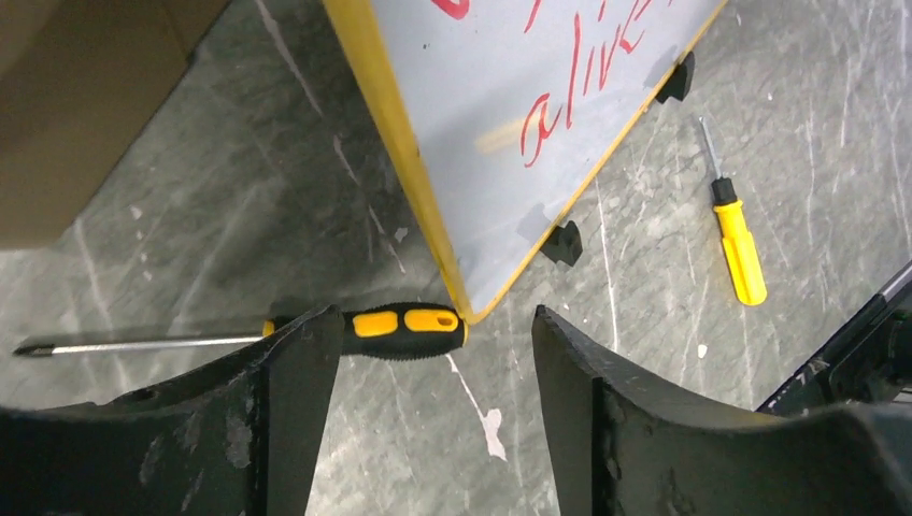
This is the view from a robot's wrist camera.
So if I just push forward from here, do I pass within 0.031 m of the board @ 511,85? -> No
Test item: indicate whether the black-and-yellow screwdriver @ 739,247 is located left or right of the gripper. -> right
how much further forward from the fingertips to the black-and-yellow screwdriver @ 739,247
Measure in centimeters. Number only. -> 14
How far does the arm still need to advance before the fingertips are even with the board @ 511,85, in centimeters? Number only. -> 4
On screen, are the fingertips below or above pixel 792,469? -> Above
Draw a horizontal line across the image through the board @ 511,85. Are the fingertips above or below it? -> Below
